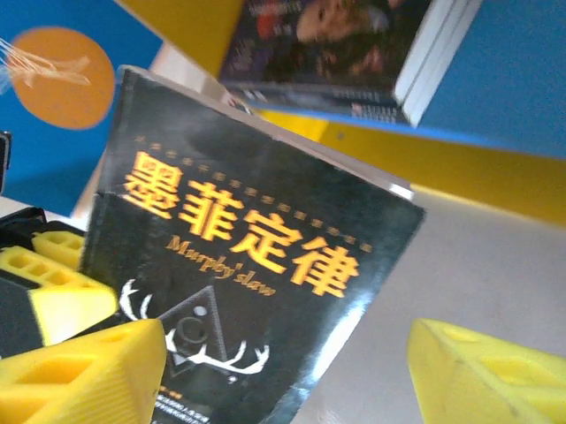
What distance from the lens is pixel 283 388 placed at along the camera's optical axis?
0.191 metres

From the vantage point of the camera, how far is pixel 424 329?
0.275 feet

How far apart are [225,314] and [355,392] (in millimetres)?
218

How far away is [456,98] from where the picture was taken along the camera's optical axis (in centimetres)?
21.5

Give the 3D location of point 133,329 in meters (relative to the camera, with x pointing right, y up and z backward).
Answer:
(-0.035, -0.028, -0.082)

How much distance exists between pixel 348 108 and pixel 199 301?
6.57 inches

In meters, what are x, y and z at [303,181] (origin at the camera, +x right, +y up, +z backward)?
(0.010, 0.013, -0.153)

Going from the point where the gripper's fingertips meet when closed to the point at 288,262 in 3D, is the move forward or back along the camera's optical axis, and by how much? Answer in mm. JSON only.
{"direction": "forward", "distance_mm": 73}

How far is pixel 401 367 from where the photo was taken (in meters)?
0.315

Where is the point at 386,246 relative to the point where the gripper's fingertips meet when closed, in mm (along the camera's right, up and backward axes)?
(45, 19, -60)

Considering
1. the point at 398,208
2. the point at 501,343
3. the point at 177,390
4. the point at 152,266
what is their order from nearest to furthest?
1. the point at 501,343
2. the point at 398,208
3. the point at 152,266
4. the point at 177,390

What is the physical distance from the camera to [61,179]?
0.626m

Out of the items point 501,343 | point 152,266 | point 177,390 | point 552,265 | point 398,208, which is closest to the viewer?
point 501,343

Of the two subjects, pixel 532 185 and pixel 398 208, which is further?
pixel 532 185

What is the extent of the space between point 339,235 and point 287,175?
3.6cm

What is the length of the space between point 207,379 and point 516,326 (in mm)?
240

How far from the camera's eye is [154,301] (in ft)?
0.618

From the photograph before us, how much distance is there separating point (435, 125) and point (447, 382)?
7.16 inches

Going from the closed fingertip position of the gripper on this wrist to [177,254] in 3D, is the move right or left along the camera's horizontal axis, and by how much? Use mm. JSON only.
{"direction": "left", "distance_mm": 54}

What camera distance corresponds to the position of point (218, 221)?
16.5 cm

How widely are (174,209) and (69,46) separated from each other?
22.78 inches

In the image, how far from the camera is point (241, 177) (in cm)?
15.8

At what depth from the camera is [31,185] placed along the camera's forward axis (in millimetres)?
599

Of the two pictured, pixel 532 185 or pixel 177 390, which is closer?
pixel 177 390

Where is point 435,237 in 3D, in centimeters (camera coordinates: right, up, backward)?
(15.0, -2.5, -33.8)

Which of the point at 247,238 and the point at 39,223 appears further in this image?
the point at 39,223

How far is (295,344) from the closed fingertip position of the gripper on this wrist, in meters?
0.094
